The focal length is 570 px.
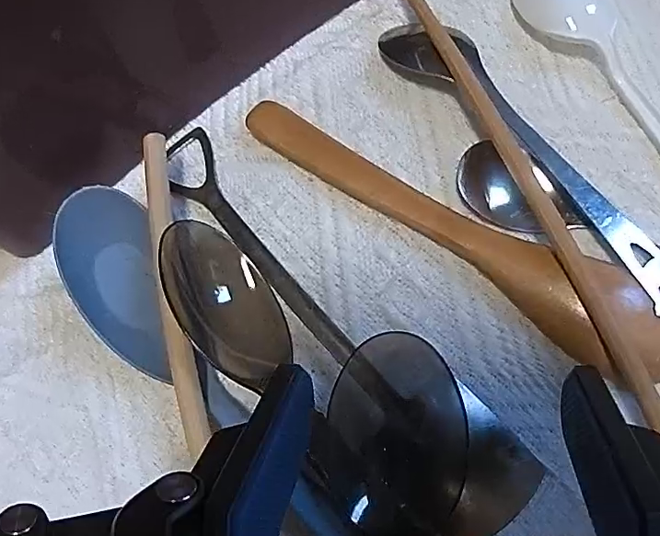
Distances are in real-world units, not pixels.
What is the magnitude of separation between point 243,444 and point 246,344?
0.174 feet

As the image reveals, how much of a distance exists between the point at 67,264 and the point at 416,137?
0.109 meters

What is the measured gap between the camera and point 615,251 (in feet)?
0.460

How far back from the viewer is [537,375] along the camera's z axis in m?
0.138

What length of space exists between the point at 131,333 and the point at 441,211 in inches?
3.63

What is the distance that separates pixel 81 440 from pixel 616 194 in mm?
175

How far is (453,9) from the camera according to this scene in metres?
0.179

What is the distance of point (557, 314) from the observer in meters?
0.137

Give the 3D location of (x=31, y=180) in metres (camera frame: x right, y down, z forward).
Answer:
(-0.091, -0.024, 0.152)

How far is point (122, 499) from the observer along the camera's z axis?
5.77 inches

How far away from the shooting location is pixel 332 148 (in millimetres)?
163

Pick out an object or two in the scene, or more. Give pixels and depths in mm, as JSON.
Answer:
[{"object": "white plastic spoon", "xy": [634, 102], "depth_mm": 156}, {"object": "wooden spoon", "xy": [468, 240], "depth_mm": 148}, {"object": "smoky plastic spoon", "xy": [396, 423], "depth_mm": 135}, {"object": "blue spoon", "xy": [102, 267], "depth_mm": 153}]

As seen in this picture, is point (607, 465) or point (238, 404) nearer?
point (607, 465)

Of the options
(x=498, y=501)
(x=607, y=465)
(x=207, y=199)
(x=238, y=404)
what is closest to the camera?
(x=607, y=465)

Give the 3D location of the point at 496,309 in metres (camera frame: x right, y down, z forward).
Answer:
(0.044, 0.011, 0.146)

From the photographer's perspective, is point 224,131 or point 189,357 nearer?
point 189,357

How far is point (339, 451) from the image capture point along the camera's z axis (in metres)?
0.136

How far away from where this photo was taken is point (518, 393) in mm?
138
